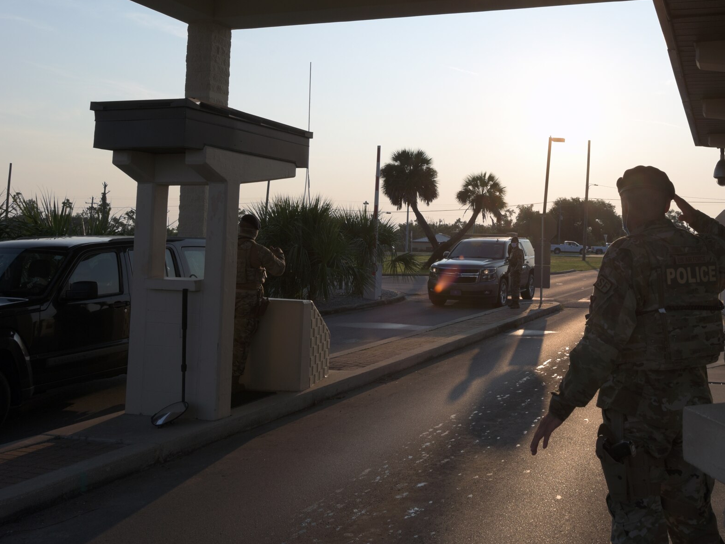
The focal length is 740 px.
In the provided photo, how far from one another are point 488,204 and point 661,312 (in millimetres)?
45413

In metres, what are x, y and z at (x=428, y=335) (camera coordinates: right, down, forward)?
(1.18, 1.13, 13.09)

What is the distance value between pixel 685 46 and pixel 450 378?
17.1ft

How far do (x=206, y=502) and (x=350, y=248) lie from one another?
1429 cm

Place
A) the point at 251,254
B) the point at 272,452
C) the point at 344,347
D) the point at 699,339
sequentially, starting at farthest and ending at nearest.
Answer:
the point at 344,347 → the point at 251,254 → the point at 272,452 → the point at 699,339

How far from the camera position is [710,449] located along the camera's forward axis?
2.32 metres

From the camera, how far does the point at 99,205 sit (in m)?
15.2

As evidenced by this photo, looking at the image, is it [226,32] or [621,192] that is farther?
[226,32]

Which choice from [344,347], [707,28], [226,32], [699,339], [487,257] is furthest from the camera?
[487,257]

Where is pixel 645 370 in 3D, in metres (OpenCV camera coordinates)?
(1.22, 0.42, 3.14)

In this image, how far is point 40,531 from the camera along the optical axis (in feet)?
15.0

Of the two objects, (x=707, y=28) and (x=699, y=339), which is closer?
(x=699, y=339)

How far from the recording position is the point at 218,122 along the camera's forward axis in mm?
6482

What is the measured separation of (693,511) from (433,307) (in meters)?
17.1

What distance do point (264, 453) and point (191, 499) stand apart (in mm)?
1119

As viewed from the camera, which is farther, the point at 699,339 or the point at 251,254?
the point at 251,254

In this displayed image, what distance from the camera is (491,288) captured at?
1955 centimetres

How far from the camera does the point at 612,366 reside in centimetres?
307

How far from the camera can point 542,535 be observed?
170 inches

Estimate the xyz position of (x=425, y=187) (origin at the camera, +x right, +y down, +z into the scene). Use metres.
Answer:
(3.81, -5.08, 44.43)

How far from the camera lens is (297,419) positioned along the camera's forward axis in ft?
24.1

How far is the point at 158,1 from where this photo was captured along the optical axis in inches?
531

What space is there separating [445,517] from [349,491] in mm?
805
